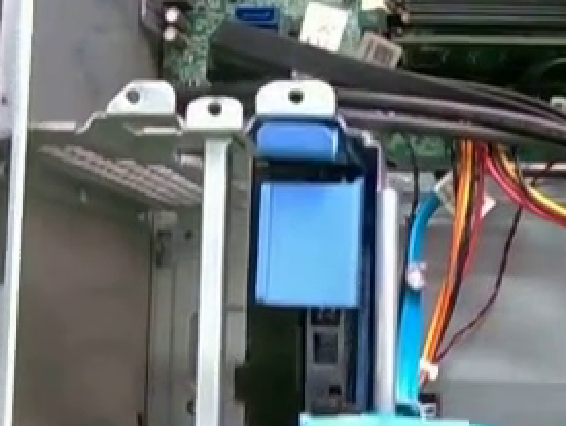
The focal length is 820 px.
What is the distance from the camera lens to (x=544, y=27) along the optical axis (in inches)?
12.17

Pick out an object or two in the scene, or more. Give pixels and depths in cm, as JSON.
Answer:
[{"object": "cage", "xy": [138, 151], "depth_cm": 21.8}, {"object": "disk", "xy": [305, 377], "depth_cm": 17.8}]

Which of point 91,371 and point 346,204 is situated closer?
point 346,204

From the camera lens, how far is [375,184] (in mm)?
188

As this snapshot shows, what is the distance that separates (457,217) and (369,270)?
79mm

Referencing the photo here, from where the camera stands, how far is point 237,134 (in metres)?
0.185

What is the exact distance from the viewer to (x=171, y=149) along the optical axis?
21.7cm

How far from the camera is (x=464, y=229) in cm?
25.4

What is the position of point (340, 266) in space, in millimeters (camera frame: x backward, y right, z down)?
(-174, 13, 12)

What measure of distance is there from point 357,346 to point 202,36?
190 millimetres

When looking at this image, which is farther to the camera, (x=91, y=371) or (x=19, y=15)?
(x=91, y=371)

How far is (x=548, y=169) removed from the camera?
31.7cm

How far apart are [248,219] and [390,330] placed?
42 millimetres

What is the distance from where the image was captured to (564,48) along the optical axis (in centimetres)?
28.0

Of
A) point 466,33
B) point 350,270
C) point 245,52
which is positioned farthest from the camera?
point 466,33

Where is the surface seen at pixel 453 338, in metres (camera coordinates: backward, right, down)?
(-0.315, 0.068, 0.050)

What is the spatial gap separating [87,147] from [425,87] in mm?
103

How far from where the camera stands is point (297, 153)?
177mm
